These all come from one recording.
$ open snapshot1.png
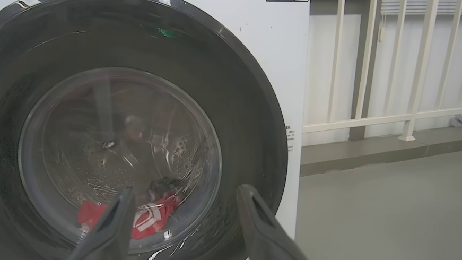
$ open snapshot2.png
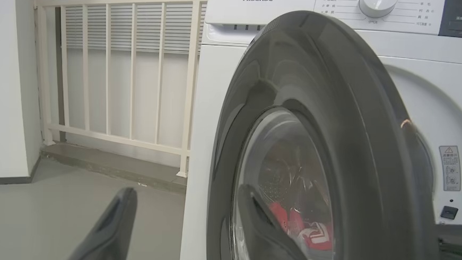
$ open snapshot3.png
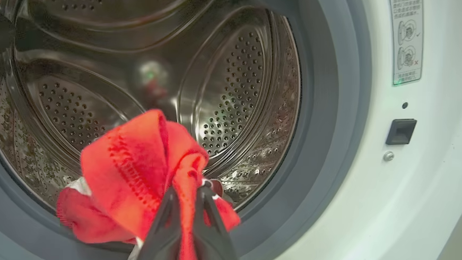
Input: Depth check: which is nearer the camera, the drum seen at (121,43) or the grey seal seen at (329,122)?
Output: the grey seal
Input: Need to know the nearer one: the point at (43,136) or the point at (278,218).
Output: the point at (278,218)
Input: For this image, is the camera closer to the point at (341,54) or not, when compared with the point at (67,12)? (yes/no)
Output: yes
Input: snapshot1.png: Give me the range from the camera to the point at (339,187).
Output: approximately 131.1 cm
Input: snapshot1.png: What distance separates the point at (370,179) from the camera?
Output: approximately 137.5 cm
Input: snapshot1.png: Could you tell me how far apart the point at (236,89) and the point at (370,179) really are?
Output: approximately 127.4 cm
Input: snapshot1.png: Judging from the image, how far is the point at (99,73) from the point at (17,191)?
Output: approximately 20.9 cm
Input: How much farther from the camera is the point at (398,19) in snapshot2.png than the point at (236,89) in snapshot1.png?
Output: 10.5 cm
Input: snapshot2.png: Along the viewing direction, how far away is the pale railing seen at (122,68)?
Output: approximately 157.5 cm
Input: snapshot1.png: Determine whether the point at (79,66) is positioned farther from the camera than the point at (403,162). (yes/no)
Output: no
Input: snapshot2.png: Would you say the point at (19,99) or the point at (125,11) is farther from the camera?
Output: the point at (125,11)
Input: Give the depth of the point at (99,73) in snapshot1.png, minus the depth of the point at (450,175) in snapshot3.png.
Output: 10.2 cm
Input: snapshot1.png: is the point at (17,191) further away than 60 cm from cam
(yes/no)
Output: no
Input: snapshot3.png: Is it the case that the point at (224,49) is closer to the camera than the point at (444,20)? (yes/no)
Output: no
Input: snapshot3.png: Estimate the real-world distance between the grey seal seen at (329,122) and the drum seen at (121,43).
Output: approximately 40.1 cm
